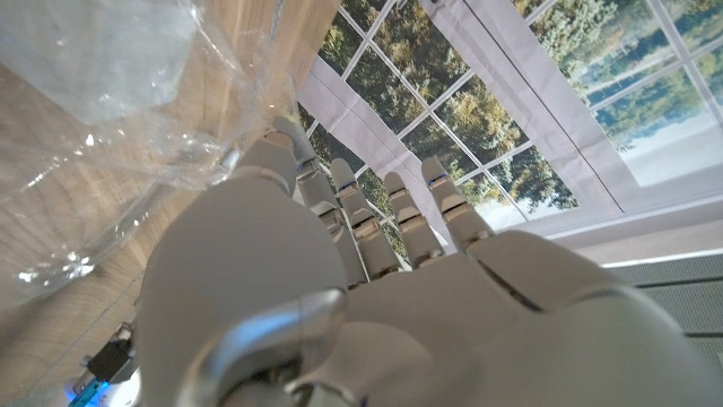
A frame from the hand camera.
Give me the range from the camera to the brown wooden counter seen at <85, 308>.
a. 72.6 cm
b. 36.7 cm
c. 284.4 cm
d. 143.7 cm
b.
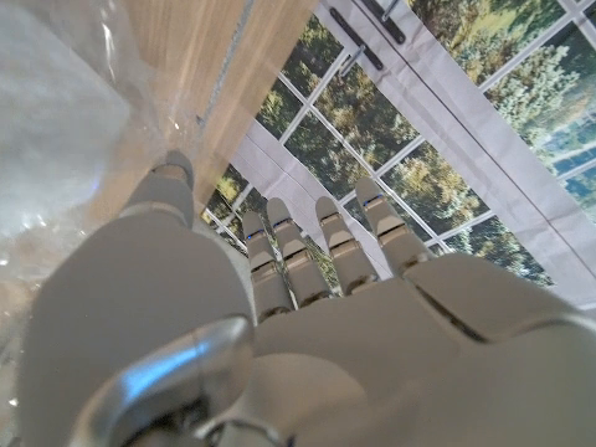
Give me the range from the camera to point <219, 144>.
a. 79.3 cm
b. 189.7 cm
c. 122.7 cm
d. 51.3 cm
d.
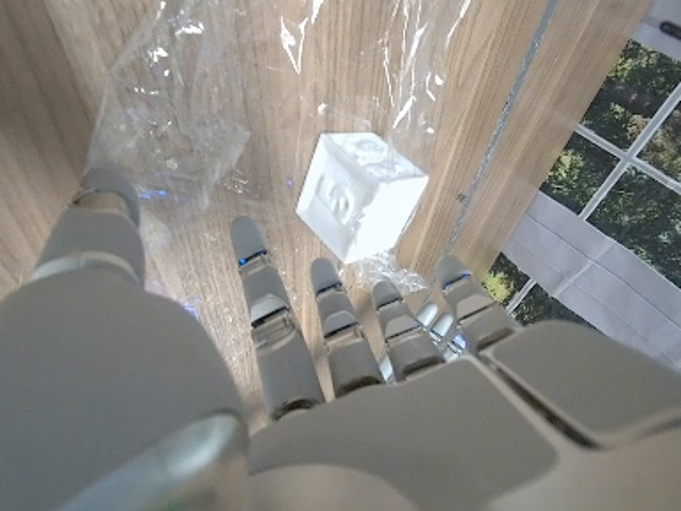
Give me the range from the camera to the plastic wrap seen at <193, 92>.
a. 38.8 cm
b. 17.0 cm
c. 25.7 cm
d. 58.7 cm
b.
